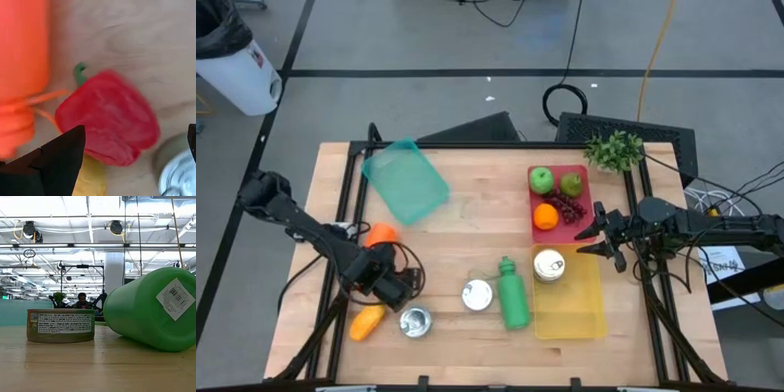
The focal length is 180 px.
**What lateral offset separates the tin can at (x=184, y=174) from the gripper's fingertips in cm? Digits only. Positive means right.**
5.3

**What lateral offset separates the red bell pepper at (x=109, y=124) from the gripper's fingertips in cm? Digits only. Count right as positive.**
-1.9

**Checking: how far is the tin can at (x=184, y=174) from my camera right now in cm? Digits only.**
17.3

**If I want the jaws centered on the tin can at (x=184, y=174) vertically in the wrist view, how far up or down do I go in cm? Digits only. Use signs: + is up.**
-7.3

